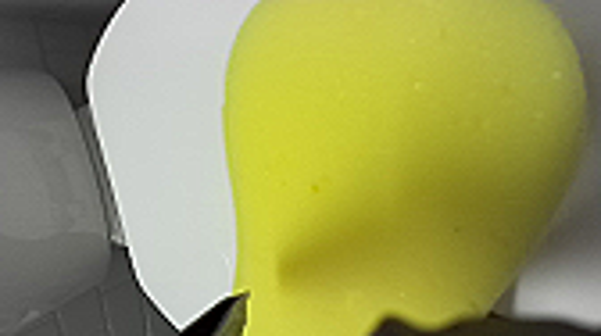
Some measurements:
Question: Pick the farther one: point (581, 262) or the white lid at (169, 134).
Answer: white lid at (169, 134)

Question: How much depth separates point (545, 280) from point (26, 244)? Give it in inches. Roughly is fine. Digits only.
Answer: 10

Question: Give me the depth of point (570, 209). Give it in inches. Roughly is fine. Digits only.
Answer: 5

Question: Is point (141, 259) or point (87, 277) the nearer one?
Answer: point (141, 259)

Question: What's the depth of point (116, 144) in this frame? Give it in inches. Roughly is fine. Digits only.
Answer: 13

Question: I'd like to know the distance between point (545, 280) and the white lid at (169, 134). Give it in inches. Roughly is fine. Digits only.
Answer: 10

